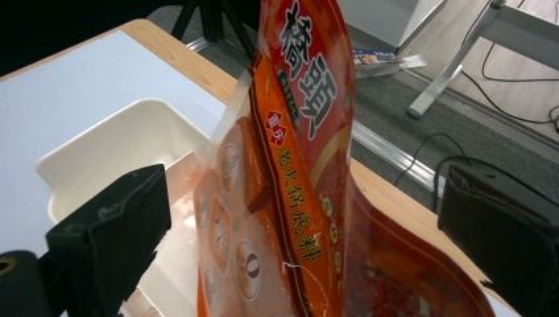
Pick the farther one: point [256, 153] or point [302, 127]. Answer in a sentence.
Between point [302, 127] and point [256, 153], the one that lies farther from the camera is point [256, 153].

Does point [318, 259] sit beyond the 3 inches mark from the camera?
yes

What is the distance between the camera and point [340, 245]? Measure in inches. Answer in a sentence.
Measured from the camera, point [340, 245] is 4.3 inches away.

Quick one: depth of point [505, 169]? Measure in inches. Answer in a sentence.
Measured from the camera, point [505, 169] is 45.6 inches away.

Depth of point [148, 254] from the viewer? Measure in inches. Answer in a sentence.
Measured from the camera, point [148, 254] is 3.1 inches away.

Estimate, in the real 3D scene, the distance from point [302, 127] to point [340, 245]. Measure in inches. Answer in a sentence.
Point [302, 127] and point [340, 245] sit about 2.4 inches from each other.

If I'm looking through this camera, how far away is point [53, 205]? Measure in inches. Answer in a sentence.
Relative to the camera, point [53, 205] sits at a depth of 10.2 inches.

